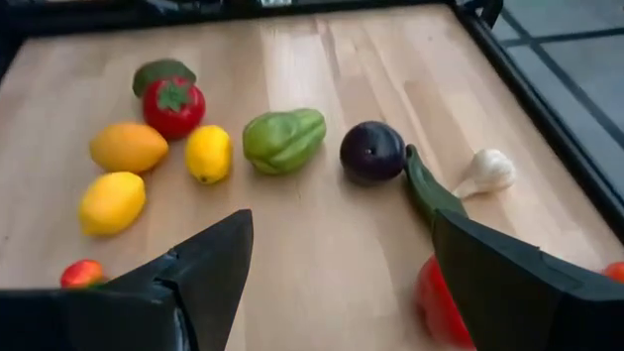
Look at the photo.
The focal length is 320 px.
> Which has the larger distance to the camera, the spot at (482,325) or the spot at (263,227)?
[a] the spot at (263,227) [b] the spot at (482,325)
a
> What is the distance between the camera and the spot at (422,242)?
[a] 32.4 centimeters [b] 48.6 centimeters [c] 21.6 centimeters
a
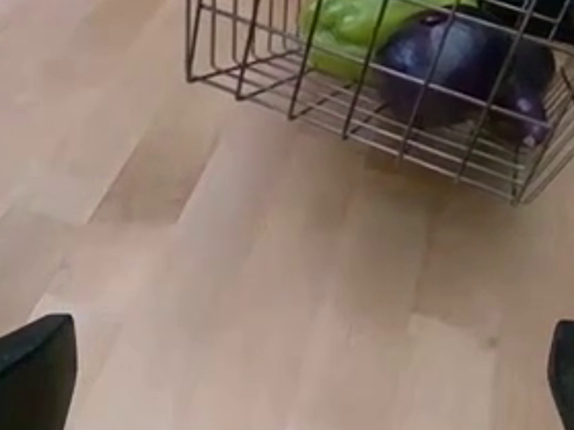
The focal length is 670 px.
> Which has the larger distance to the camera, the spot at (441,126) or the spot at (219,5)?
[a] the spot at (219,5) [b] the spot at (441,126)
a
> What is the distance between the camera and the spot at (484,278)?
[a] 37.7 centimeters [b] 23.5 centimeters
a
